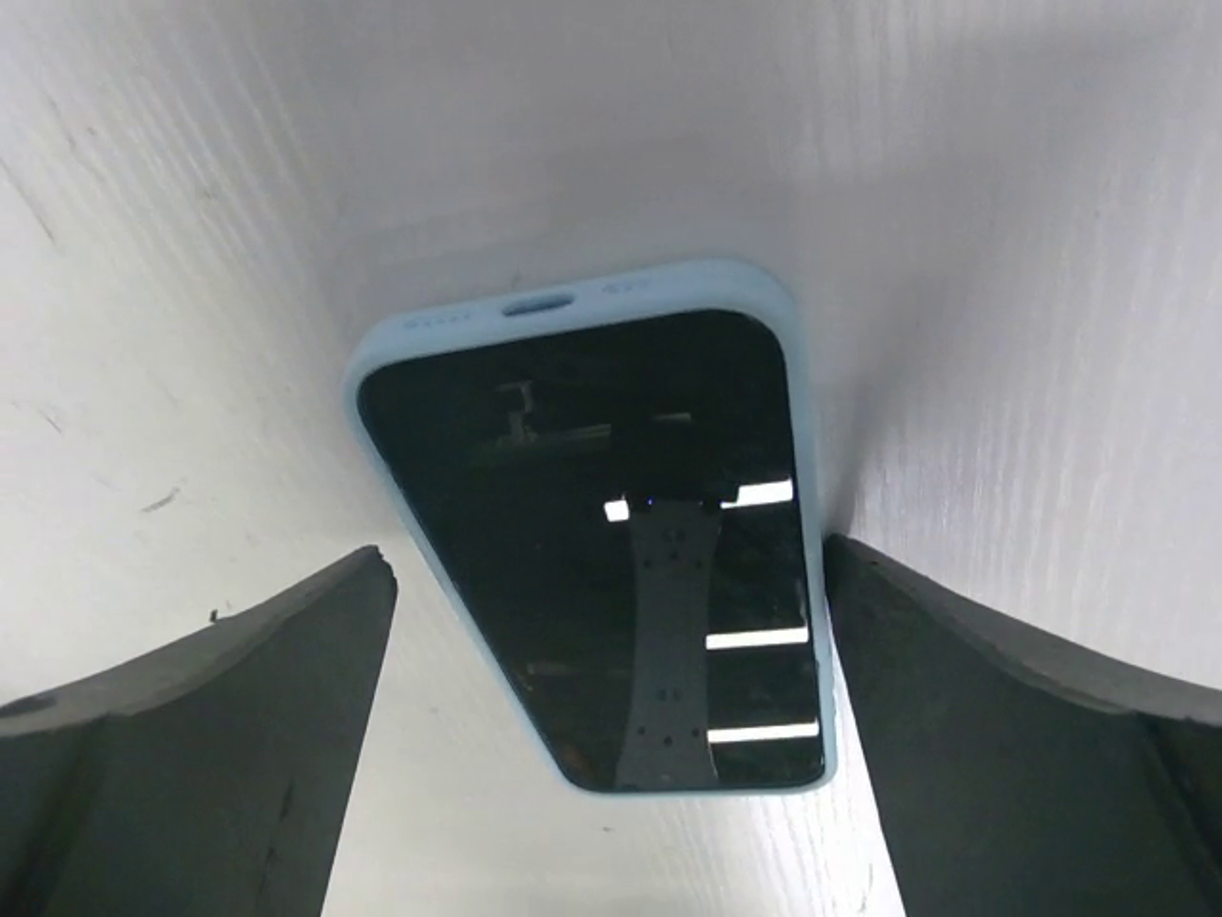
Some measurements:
The phone width? Measure in cm.
7.6
Estimate how far from the lens the phone is. Measure in cm.
12.6
